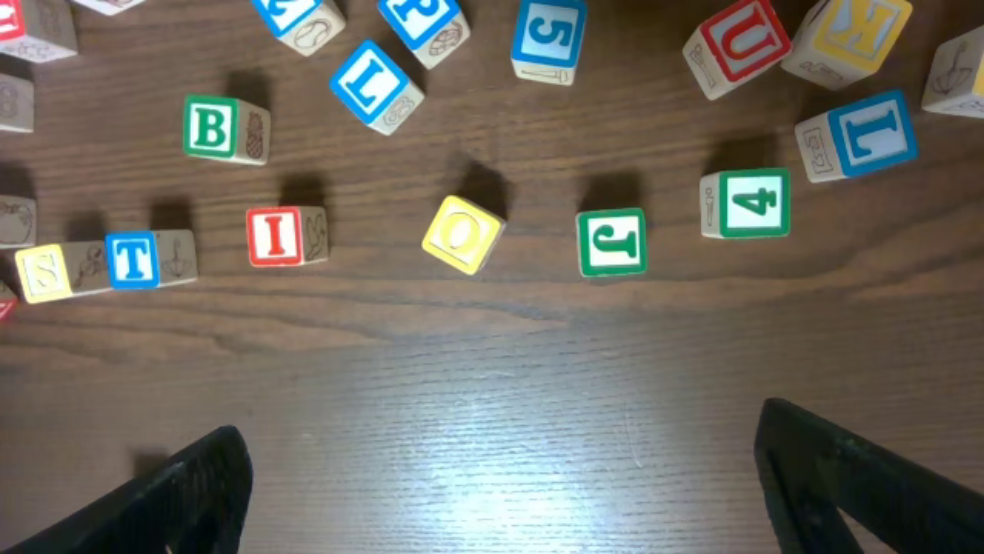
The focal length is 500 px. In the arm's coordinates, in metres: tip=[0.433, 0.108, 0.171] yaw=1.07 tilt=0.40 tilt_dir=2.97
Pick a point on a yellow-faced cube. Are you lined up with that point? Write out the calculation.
Yellow-faced cube: pixel (466, 228)
Spot straight below the gripper: (533, 322)
Offset right in the image ≈ -0.030 m
Offset up in the image ≈ 0.049 m
Image right, in the arm's axes = (cos(yaw), sin(yaw)) = (cos(1.07), sin(1.07)) = (0.480, 0.877)
Image up, in the arm's axes = (-sin(yaw), cos(yaw)) = (-0.877, 0.480)
Move = offset right · image right + offset up · image up = -0.030 · (0.480, 0.877) + 0.049 · (-0.877, 0.480) = (-0.057, -0.003) m
Goal = tip + move = (0.433, 0.108) + (-0.057, -0.003) = (0.376, 0.105) m
Length of the move = √((-0.057)² + (-0.003)²) = 0.057 m
Lined up (within 0.02 m)? 0.057 ≥ 0.02, so no
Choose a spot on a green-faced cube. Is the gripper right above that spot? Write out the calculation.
Green-faced cube: pixel (746, 200)
Spot straight below the gripper: (533, 322)
Offset right in the image ≈ 0.096 m
Offset up in the image ≈ 0.062 m
Image right, in the arm's axes = (cos(yaw), sin(yaw)) = (cos(1.07), sin(1.07)) = (0.480, 0.877)
Image up, in the arm's axes = (-sin(yaw), cos(yaw)) = (-0.877, 0.480)
Move = offset right · image right + offset up · image up = 0.096 · (0.480, 0.877) + 0.062 · (-0.877, 0.480) = (-0.008, 0.114) m
Goal = tip + move = (0.433, 0.108) + (-0.008, 0.114) = (0.425, 0.222) m
Length of the move = √((-0.008)² + 0.114²) = 0.114 m
Lined up (within 0.02 m)? 0.114 ≥ 0.02, so no
